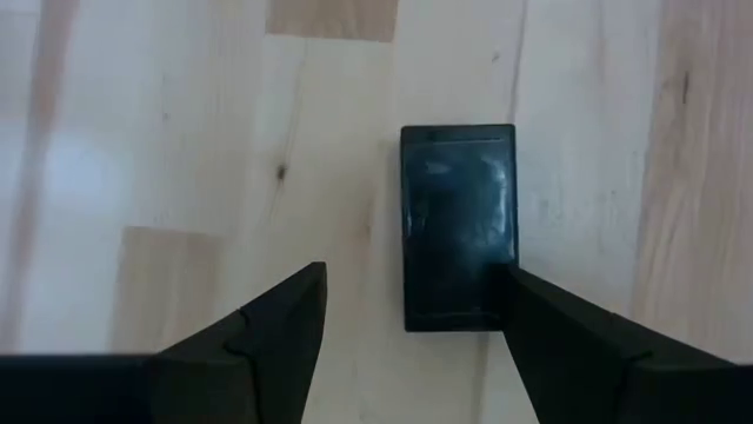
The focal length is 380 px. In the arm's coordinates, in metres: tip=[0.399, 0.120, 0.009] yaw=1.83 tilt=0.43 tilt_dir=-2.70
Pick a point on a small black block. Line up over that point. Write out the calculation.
Small black block: pixel (458, 224)
Going straight down, the gripper lands at: (413, 278)
Gap right in the image ≈ 0.012 m
Gap up in the image ≈ 0.015 m
Image right, in the arm's axes = (cos(yaw), sin(yaw)) = (cos(1.83), sin(1.83)) = (-0.256, 0.967)
Image up, in the arm's axes = (-sin(yaw), cos(yaw)) = (-0.967, -0.256)
Move = gap right * image right + gap up * image up = 0.012 * (-0.256, 0.967) + 0.015 * (-0.967, -0.256) = (-0.018, 0.008) m
New position = tip + move = (0.399, 0.120) + (-0.018, 0.008) = (0.381, 0.128) m
Distance to move = sqrt((-0.018)^2 + 0.008^2) = 0.01970 m
Already lined up (within 0.02 m)? 0.01970 < 0.02, so yes
